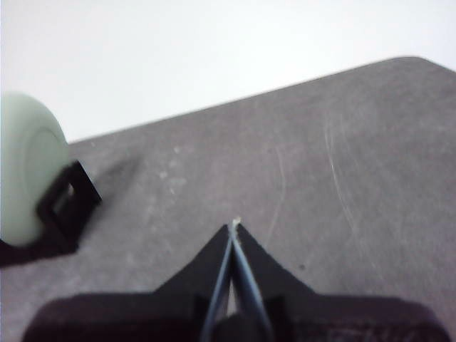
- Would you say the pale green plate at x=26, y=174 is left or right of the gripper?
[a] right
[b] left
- b
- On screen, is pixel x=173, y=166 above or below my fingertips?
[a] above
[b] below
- a
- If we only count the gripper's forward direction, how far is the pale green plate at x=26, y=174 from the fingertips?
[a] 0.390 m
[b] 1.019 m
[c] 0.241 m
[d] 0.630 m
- c
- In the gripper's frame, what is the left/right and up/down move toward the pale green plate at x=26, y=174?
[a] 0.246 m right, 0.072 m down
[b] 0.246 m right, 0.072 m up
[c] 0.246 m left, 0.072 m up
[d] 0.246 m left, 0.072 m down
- d
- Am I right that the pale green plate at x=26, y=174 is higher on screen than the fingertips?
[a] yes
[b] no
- a
